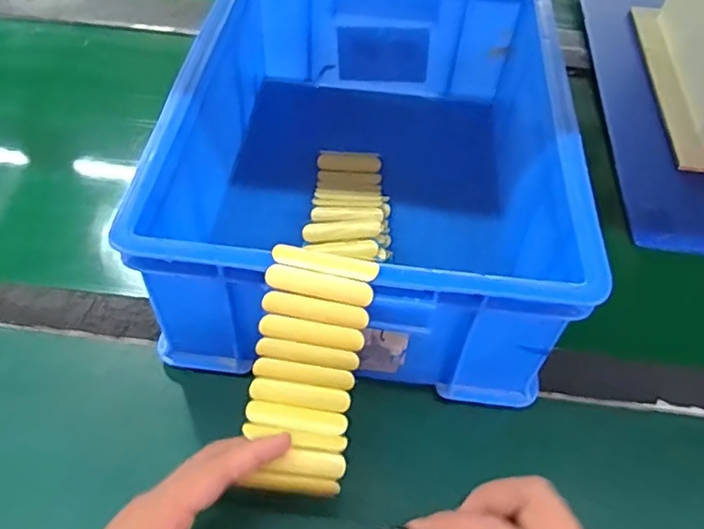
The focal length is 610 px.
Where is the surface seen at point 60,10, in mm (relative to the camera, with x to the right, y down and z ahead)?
(-391, -340, 805)

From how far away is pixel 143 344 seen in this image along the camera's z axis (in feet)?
1.64

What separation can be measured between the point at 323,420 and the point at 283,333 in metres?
0.06

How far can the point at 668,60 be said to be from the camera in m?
0.75

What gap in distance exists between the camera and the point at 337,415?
0.39m

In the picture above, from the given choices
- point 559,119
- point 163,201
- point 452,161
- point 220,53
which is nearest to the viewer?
point 163,201

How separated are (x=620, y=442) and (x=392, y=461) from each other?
17.4 cm

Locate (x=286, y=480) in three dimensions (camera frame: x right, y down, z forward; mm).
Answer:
(-38, 126, 359)

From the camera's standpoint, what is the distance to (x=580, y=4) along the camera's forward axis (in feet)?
2.82

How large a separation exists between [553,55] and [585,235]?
0.21 meters

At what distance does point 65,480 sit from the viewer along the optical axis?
1.415ft

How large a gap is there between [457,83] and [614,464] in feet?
1.42

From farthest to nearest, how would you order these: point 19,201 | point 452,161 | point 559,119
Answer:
point 19,201 > point 452,161 > point 559,119

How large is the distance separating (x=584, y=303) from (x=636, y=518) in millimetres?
188

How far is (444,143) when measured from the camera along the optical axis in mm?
696

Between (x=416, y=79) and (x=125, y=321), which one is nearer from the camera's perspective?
(x=125, y=321)

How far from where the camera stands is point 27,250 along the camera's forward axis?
89.56 inches

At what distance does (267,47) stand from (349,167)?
0.19 metres

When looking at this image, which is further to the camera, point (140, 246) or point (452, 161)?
point (452, 161)

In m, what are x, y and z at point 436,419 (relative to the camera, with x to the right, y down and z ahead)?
(0.064, 0.119, 0.475)

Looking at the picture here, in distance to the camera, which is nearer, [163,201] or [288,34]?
[163,201]

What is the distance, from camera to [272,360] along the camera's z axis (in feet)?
1.24

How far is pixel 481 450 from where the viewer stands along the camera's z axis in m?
0.47
